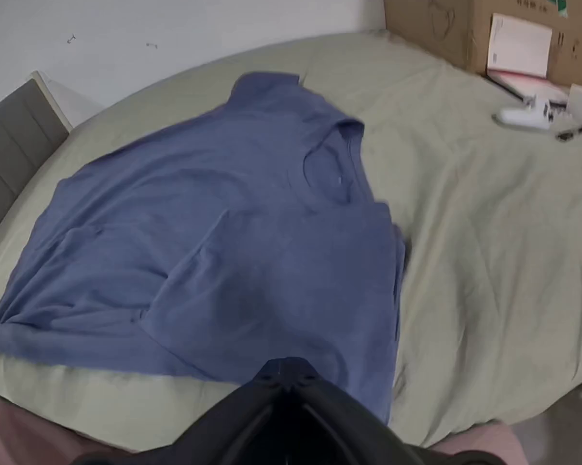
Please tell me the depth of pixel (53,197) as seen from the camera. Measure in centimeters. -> 50.3
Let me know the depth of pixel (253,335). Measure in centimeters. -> 19.9
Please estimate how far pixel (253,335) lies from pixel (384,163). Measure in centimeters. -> 23.9
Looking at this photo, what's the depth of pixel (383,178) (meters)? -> 0.292
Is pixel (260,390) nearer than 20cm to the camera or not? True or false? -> true
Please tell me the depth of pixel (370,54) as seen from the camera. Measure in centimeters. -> 61.0
